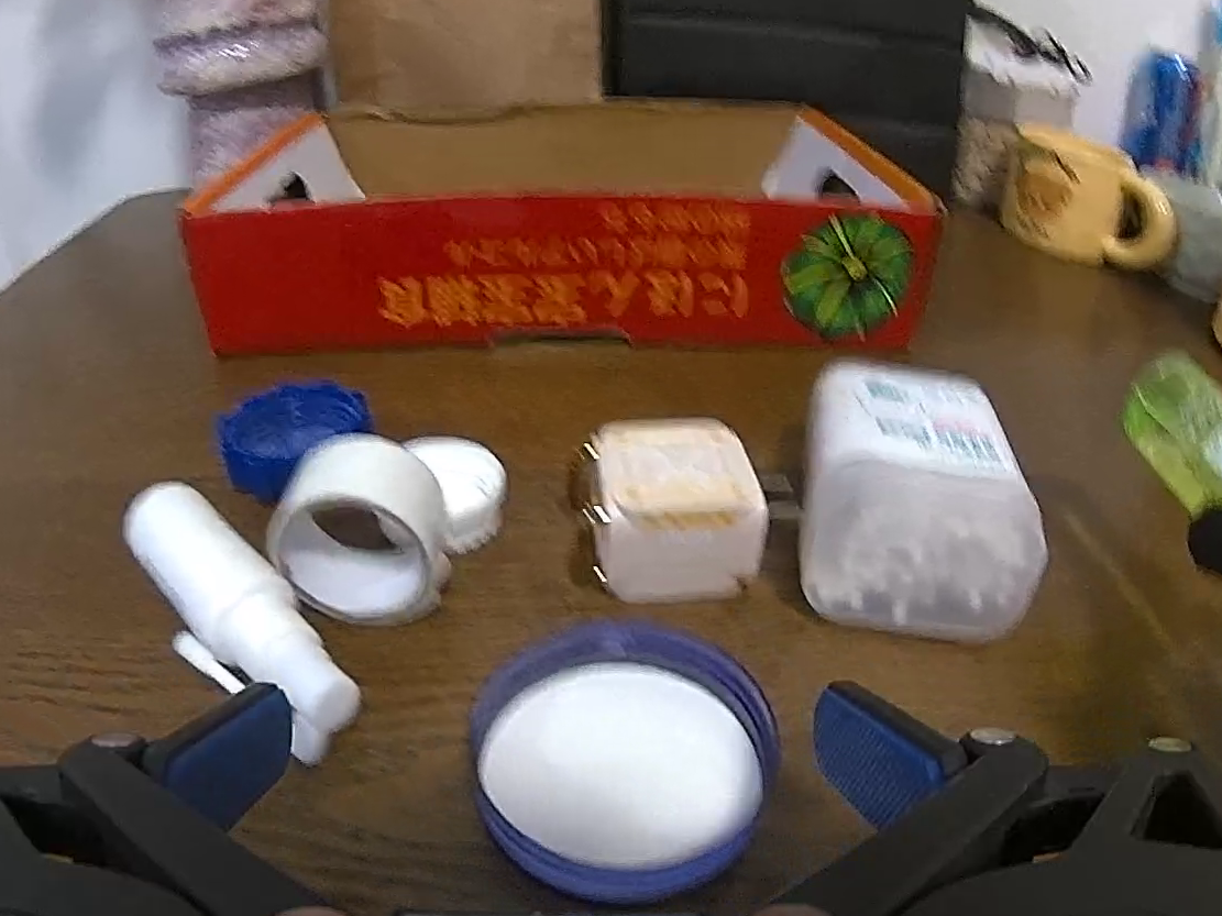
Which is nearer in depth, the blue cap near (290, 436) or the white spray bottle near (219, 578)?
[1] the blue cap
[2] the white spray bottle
[2] the white spray bottle

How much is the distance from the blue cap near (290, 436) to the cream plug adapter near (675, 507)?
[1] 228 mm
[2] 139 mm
[2] 139 mm

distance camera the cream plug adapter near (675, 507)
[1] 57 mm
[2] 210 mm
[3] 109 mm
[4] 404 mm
[2] 210 mm

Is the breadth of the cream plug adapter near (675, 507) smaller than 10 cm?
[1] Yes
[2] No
[1] Yes

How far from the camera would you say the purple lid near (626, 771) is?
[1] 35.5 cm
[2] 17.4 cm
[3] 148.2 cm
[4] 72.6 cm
[2] 17.4 cm

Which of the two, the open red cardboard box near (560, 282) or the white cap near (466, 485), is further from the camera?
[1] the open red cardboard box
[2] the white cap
[1] the open red cardboard box

